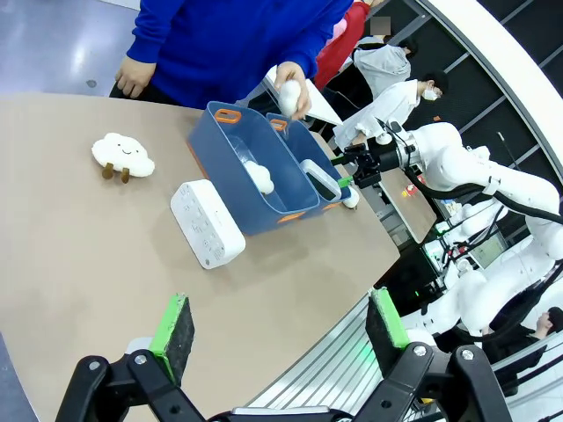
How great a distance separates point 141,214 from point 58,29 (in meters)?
2.27

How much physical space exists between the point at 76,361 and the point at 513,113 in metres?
4.65

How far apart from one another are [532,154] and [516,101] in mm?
716

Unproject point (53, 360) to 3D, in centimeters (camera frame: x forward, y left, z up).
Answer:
(25.9, 24.9, -15.7)

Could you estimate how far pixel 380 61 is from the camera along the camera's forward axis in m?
2.57

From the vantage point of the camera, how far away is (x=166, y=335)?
11.0cm

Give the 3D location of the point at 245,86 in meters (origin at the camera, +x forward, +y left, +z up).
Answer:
(0.854, 0.100, 0.368)

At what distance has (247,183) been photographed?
0.56 metres

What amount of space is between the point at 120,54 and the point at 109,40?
0.718 ft

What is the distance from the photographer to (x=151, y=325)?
14.80 inches

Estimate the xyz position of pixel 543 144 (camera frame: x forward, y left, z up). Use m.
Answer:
(2.991, -3.315, 0.903)

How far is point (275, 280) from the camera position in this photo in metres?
0.60

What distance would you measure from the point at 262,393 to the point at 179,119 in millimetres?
614

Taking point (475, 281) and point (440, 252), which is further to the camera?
point (440, 252)

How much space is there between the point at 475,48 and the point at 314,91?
3093mm

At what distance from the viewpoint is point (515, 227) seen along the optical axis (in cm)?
345.8

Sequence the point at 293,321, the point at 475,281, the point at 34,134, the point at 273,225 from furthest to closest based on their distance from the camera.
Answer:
the point at 475,281
the point at 273,225
the point at 293,321
the point at 34,134

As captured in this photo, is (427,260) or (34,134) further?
(427,260)

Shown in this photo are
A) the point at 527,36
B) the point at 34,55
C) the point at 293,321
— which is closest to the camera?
the point at 293,321

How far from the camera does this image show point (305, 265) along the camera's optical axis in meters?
0.69

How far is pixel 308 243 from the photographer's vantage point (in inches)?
29.66

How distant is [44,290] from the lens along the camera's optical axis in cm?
29.4
